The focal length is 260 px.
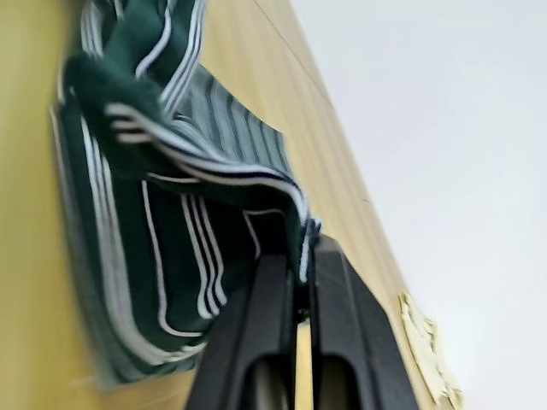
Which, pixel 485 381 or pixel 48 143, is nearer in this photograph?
pixel 48 143

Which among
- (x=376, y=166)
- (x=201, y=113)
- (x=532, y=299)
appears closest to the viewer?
(x=201, y=113)

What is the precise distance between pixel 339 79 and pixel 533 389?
873mm

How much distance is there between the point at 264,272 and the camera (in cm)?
6.9

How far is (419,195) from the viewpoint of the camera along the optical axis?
2.131ft

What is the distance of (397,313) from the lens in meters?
0.55

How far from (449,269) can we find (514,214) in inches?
6.84

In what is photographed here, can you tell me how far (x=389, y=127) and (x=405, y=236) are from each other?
0.29 m

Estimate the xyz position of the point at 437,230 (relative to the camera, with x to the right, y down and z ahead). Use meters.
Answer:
(0.379, 0.029, 0.622)

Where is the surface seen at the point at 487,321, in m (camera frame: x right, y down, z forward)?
(0.444, 0.220, 0.550)

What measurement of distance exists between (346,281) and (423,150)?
70.2cm

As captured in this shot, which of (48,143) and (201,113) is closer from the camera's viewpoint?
(48,143)

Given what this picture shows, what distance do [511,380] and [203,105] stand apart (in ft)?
2.48

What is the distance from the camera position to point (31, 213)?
0.11 meters

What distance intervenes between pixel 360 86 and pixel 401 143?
21.1 centimetres

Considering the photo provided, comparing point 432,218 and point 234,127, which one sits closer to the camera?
point 234,127

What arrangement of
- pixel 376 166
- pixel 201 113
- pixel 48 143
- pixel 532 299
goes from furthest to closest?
pixel 376 166
pixel 532 299
pixel 201 113
pixel 48 143

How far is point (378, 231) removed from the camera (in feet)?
2.14

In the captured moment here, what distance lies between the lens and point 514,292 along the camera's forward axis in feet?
1.75

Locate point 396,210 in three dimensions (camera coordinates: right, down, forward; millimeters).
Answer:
(305, -20, 675)

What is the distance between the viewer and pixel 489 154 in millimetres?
579

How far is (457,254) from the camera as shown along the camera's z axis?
59.5cm

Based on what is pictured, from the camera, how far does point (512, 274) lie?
1.770 ft
